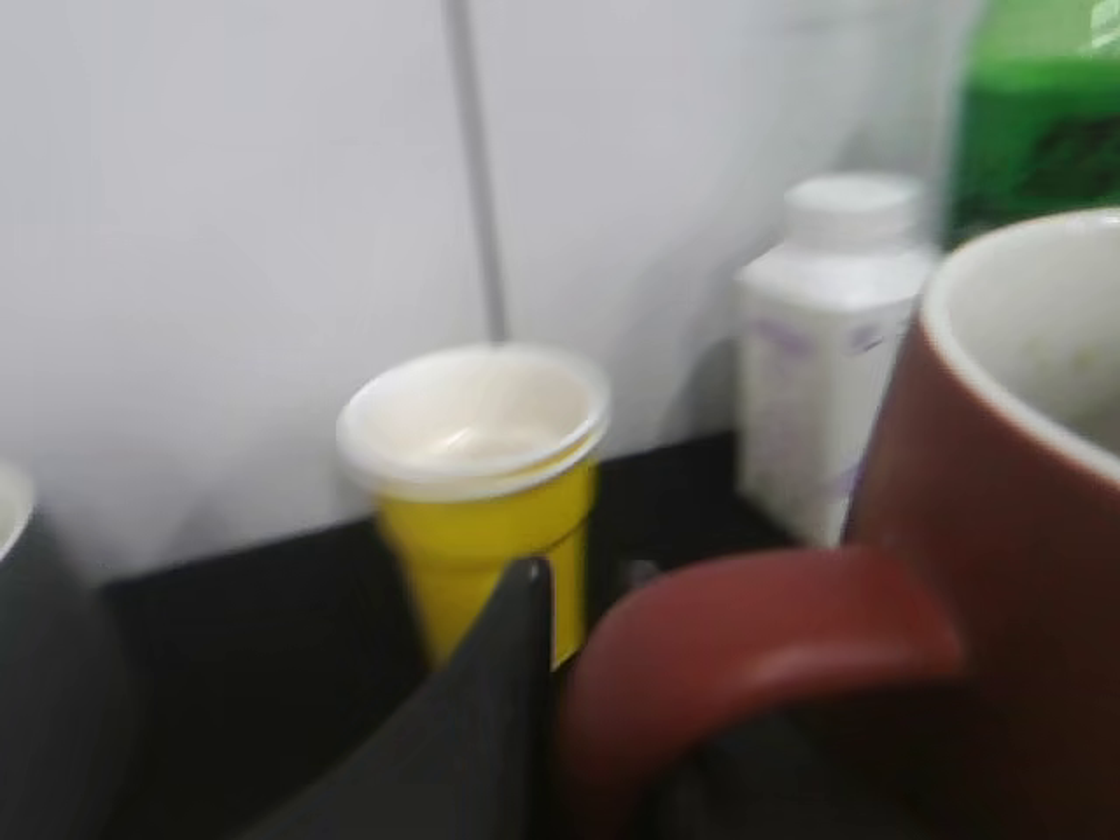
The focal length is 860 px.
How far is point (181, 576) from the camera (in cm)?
30.5
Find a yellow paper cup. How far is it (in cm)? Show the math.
Pixel: (473, 441)
Endpoints: (375, 502), (592, 505)
Size in pixels = sqrt((592 - 375)^2 + (505 - 502)^2) = 217 px
Actual size: about 6.0 cm
Distance from the camera = focal length * actual size / size in pixels = 860 * 6.0 / 217 = 23.8 cm
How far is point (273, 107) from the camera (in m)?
0.27
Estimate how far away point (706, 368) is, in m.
0.36
